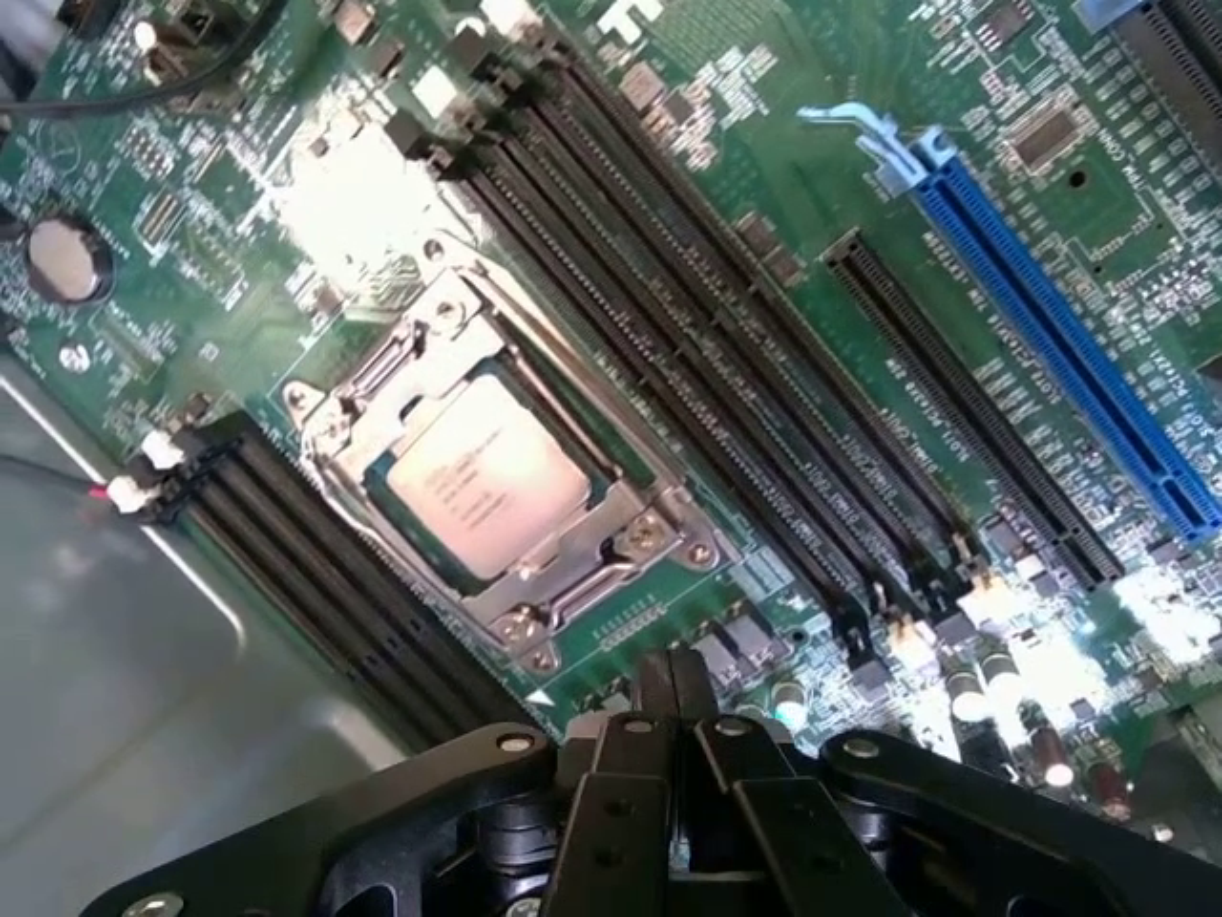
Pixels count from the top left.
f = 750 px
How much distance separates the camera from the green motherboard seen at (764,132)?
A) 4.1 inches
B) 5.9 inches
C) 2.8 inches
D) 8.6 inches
B) 5.9 inches

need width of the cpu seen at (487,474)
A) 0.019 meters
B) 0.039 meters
B) 0.039 meters

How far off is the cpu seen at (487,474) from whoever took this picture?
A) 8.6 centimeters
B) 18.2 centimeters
B) 18.2 centimeters

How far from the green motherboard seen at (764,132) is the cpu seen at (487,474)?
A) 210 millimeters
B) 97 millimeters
B) 97 millimeters

